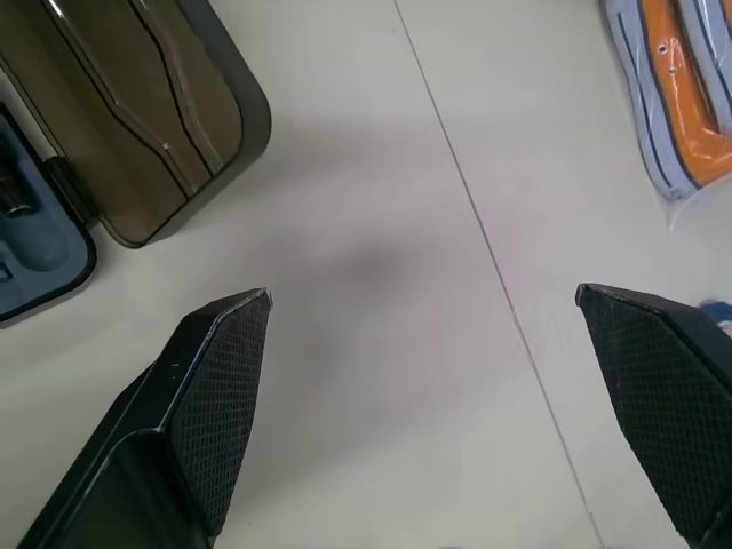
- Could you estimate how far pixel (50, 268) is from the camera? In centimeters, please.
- approx. 16.6 cm
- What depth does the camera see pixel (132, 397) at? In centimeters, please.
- approx. 6.2 cm
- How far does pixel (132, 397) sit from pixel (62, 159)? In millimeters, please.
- approx. 155 mm
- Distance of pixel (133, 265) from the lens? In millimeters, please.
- approx. 189 mm
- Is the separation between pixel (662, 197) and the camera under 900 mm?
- yes
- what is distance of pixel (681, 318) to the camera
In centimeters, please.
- approx. 7.1 cm
